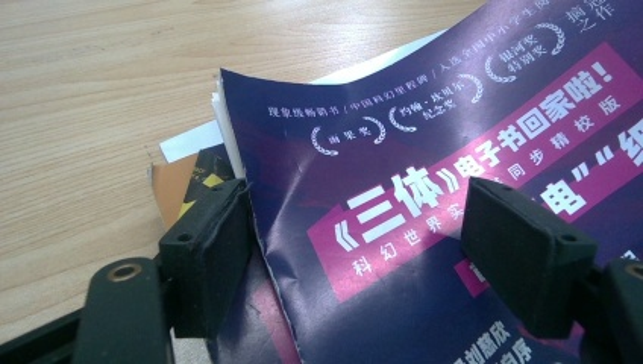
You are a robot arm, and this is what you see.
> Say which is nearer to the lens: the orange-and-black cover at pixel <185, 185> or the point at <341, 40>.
orange-and-black cover at pixel <185, 185>
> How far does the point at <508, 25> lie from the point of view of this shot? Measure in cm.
12.3
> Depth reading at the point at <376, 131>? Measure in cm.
11.3
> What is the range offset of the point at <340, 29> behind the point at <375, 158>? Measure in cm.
11.5
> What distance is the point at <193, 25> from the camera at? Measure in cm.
21.3
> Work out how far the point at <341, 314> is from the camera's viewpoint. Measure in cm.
7.9
